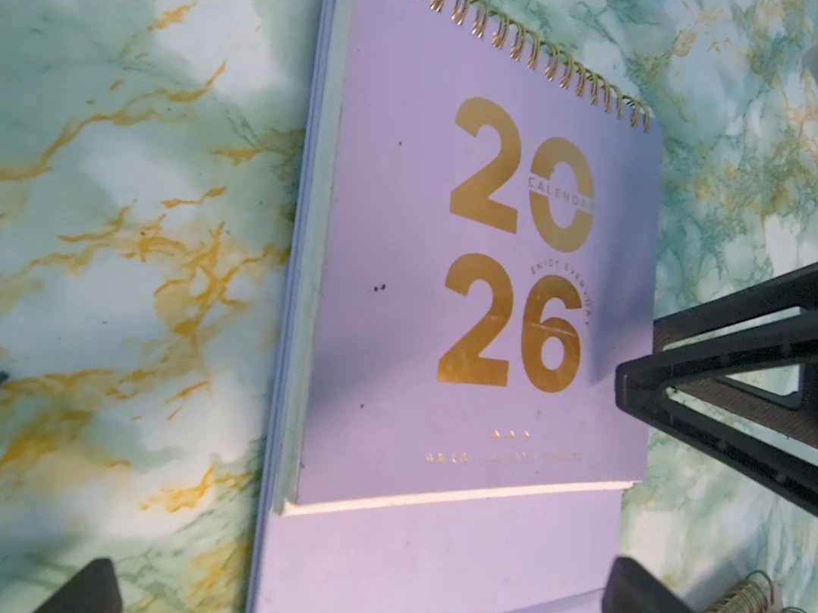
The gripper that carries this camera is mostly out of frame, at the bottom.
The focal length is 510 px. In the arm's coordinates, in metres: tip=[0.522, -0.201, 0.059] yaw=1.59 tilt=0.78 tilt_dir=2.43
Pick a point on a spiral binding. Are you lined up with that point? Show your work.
Spiral binding: pixel (563, 64)
Spot straight below the gripper: (266, 524)
Gap right in the picture ≈ 0.106 m
Gap up in the picture ≈ 0.135 m
Picture right, in the arm's axes = (cos(yaw), sin(yaw)) = (cos(1.59), sin(1.59)) = (-0.019, 1.000)
Picture up, in the arm's axes = (-sin(yaw), cos(yaw)) = (-1.000, -0.019)
Move = gap right * picture right + gap up * picture up = 0.106 * (-0.019, 1.000) + 0.135 * (-1.000, -0.019) = (-0.137, 0.103) m
Target = tip + move = (0.522, -0.201) + (-0.137, 0.103) = (0.385, -0.098) m
Length of the move = sqrt((-0.137)^2 + 0.103^2) = 0.171 m
Lined up (within 0.02 m)? 0.171 >= 0.02, so no
